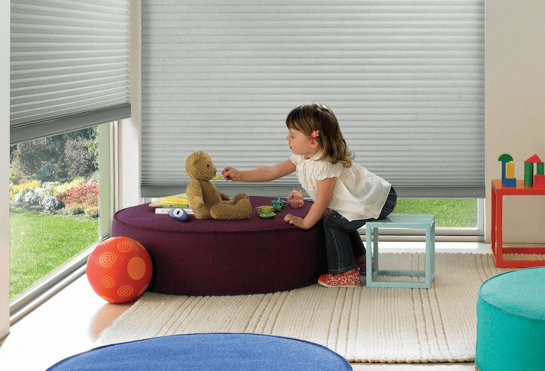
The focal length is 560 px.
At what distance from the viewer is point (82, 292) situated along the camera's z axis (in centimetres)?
262

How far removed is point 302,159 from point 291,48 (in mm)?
1042

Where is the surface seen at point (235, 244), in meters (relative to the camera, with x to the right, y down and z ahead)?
(-0.16, 0.26, 2.42)

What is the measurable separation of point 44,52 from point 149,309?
1.22 meters

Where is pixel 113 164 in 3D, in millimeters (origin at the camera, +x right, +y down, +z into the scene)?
(-1021, -132, 3572)

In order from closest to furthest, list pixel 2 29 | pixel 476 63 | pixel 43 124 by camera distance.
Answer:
pixel 2 29 < pixel 43 124 < pixel 476 63

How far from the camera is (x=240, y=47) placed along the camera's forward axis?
11.5ft

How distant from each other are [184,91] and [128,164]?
1.96ft

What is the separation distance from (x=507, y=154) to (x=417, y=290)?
101 centimetres

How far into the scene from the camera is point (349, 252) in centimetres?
263

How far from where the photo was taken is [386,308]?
232cm

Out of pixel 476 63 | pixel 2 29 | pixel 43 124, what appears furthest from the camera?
pixel 476 63

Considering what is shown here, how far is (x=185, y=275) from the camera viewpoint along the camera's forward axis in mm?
2451

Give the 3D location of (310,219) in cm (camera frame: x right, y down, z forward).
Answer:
(17, 16, 256)

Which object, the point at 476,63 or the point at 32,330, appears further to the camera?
the point at 476,63

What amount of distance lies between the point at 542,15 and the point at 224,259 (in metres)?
2.40

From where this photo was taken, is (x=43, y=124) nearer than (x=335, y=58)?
Yes

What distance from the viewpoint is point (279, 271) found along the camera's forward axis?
2.51m

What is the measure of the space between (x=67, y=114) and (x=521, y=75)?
2.59m

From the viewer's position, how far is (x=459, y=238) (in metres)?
3.56

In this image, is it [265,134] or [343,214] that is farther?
[265,134]

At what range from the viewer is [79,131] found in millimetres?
3043

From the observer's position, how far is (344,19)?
345cm
